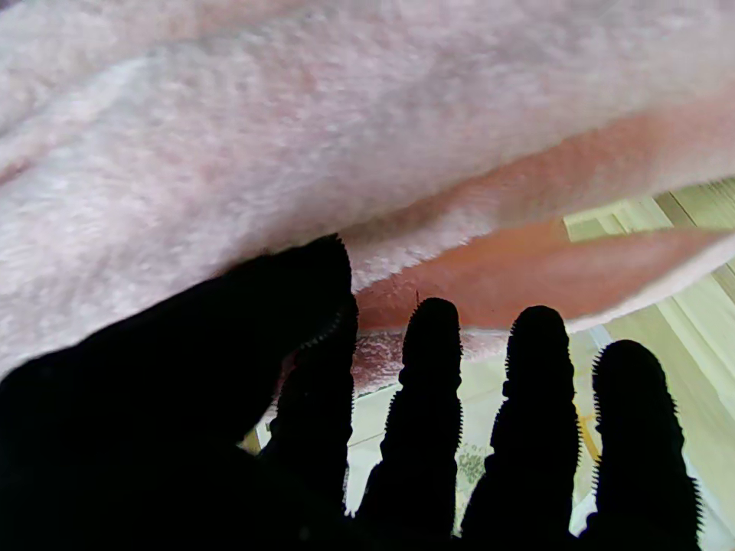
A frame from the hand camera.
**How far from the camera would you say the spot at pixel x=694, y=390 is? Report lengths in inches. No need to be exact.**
~14 inches

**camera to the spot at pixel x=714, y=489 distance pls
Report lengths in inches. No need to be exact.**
~15 inches

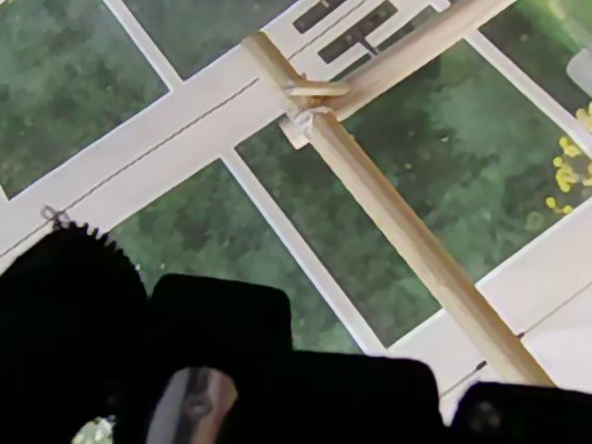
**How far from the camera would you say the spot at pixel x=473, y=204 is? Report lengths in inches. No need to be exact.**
~21 inches

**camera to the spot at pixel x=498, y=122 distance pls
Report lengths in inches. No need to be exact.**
~22 inches

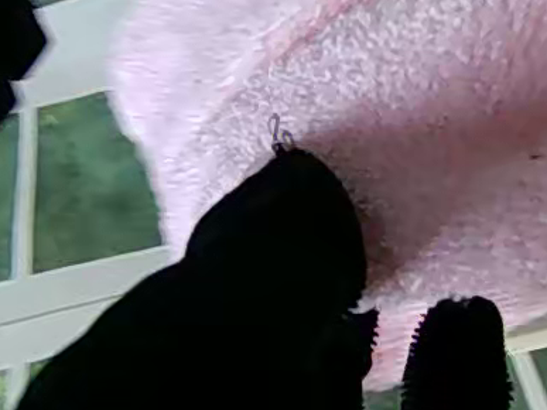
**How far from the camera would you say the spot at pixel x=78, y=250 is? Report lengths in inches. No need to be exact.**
~28 inches

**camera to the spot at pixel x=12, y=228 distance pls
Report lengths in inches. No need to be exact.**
~30 inches

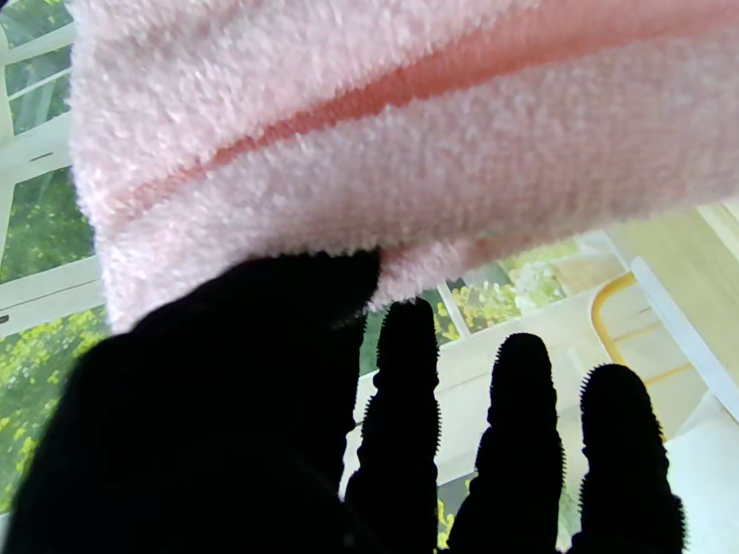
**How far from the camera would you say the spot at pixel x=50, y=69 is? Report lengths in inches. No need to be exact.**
~32 inches

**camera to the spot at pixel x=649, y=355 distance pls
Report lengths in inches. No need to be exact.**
~20 inches

